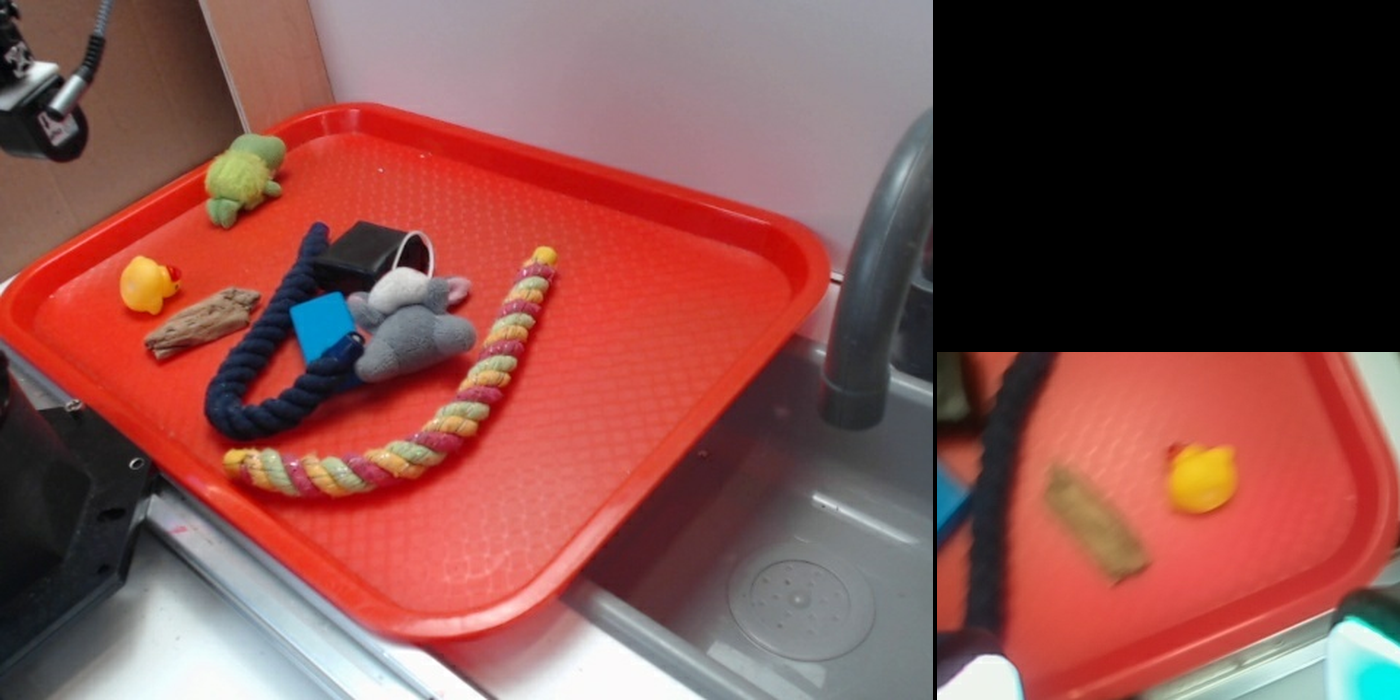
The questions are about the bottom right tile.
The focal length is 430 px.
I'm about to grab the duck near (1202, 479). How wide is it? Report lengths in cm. 3.6 centimeters.
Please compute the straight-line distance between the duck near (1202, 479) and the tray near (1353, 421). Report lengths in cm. 8.7 centimeters.
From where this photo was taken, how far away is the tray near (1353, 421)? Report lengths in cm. 22.0 centimeters.
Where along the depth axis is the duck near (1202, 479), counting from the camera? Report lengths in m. 0.210 meters.
